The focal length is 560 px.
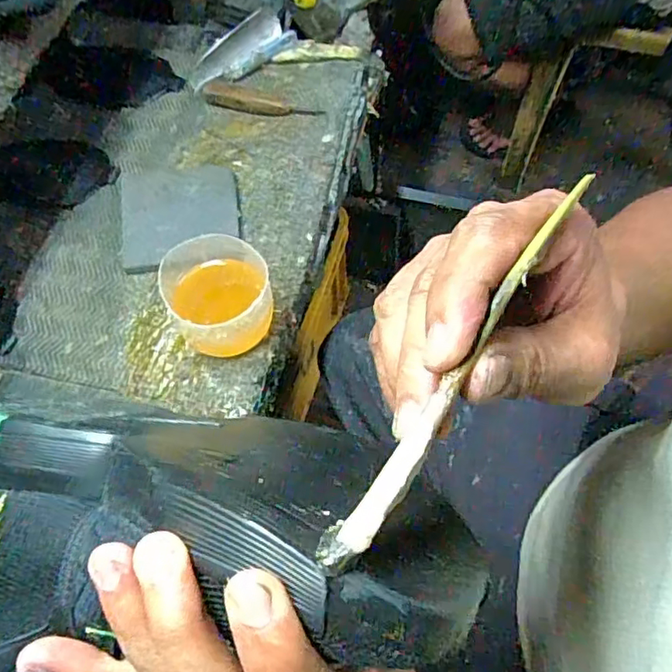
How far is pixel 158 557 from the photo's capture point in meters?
0.163

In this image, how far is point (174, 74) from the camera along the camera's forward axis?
0.686 metres

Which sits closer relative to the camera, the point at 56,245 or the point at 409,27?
the point at 56,245

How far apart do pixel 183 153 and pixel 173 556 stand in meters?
0.550

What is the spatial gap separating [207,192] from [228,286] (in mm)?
136

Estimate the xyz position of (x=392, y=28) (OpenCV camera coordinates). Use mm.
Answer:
(75, -404, 739)

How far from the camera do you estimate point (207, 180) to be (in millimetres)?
598

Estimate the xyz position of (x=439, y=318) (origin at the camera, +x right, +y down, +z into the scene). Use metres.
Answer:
(0.029, -0.005, 0.159)

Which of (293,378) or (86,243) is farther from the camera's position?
(86,243)

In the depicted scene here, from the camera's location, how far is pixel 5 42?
454mm

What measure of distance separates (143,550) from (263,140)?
21.55 inches

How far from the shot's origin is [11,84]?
464mm

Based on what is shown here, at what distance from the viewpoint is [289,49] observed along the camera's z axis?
683 millimetres

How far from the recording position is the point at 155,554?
0.163 meters

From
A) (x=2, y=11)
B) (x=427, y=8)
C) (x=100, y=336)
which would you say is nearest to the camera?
(x=2, y=11)

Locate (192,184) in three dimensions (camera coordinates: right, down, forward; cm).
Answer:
(-15.0, -15.9, 59.0)

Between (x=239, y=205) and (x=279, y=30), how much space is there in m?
0.251

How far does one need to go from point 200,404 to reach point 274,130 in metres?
0.325

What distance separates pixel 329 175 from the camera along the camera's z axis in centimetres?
62.5

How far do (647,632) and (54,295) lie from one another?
0.551 metres

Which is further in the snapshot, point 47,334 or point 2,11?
point 47,334

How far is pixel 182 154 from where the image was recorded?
2.057ft

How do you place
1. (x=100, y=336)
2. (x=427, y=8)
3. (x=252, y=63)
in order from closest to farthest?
(x=100, y=336) → (x=252, y=63) → (x=427, y=8)
